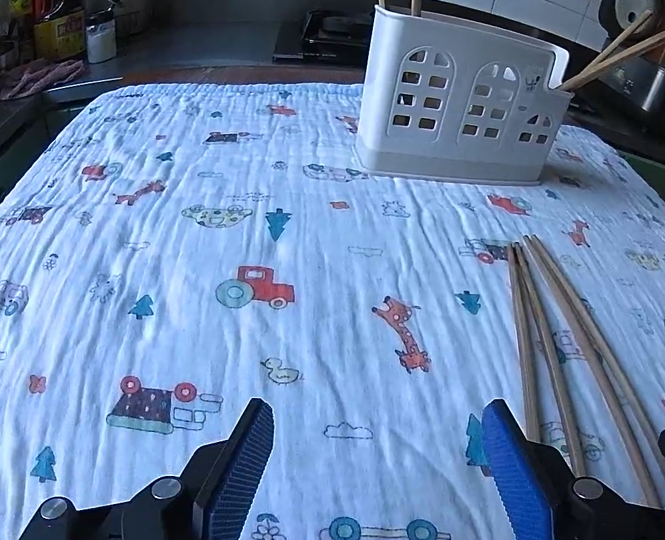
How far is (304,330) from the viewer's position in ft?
0.72

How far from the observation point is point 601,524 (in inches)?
2.03

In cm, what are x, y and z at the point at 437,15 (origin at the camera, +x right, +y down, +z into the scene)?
(8.6, -23.0, 30.9)

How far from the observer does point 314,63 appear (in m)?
0.68

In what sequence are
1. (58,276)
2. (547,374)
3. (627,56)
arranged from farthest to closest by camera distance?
(627,56) → (58,276) → (547,374)

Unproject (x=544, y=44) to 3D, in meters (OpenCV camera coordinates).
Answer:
(0.205, -0.235, 0.330)

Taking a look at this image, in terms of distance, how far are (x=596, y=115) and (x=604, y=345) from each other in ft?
2.67

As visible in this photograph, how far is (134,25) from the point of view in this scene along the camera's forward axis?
800 millimetres

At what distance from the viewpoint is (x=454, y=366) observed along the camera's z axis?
21.1 centimetres

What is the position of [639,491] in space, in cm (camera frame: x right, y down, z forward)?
(16.4, 11.8, 15.2)

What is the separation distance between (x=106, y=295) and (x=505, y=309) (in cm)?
25.0

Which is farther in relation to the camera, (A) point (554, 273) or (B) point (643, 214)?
(B) point (643, 214)

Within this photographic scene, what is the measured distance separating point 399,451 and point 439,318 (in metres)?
0.09

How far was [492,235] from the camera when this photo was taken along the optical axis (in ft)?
0.99

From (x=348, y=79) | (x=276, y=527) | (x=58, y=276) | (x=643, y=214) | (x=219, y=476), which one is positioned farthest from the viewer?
(x=348, y=79)

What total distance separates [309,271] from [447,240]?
0.11 m

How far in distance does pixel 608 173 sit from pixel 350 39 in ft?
1.97

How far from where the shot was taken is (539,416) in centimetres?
18.9

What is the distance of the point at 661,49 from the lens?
871 mm

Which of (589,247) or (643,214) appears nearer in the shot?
(589,247)

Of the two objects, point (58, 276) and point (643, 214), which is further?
point (643, 214)

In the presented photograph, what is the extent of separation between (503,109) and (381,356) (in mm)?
245

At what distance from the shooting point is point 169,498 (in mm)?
68
